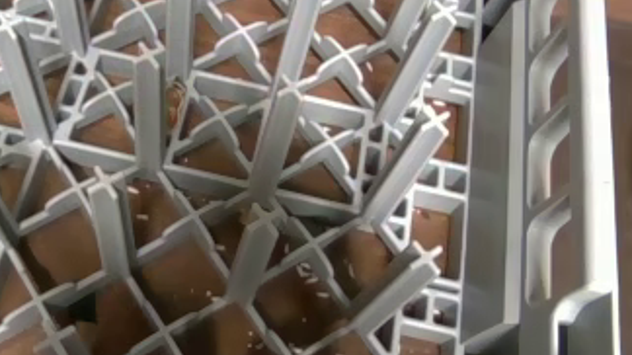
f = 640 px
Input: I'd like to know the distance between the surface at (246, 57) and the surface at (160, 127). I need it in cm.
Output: 9.2 cm
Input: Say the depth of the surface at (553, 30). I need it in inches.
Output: 12.5 in
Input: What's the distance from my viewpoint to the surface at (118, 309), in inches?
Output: 10.5 in
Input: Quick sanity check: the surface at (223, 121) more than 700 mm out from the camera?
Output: Nope
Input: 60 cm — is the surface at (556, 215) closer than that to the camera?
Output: Yep
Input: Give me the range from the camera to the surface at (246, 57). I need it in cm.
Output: 33.3 cm
